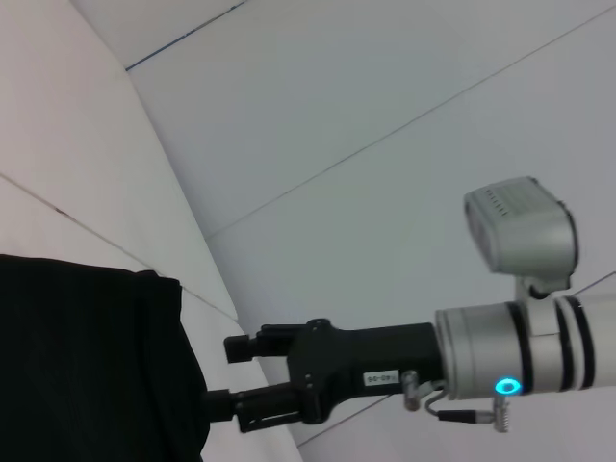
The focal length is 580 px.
quick check: the surface at [337, 305] or the surface at [525, 343] closer to cam? Use a full sentence. -> Between the surface at [337, 305] and the surface at [525, 343], the one more in the foreground is the surface at [525, 343].
how far is the surface at [259, 91] from the surface at [243, 180] in real life
A rough figure will do. Use a full sentence. -> The segment joining the surface at [243, 180] and the surface at [259, 91] has a length of 165 millimeters.
Find the distance between the surface at [297, 187] and the camera. A rough figure will do. Use a full sentence. -> The z-distance from the camera to the surface at [297, 187] is 959 millimeters.
Which is further off, the surface at [209, 243] or the surface at [436, 424]? Use a full sentence. -> Between the surface at [209, 243] and the surface at [436, 424], the greater distance from the camera belongs to the surface at [209, 243].
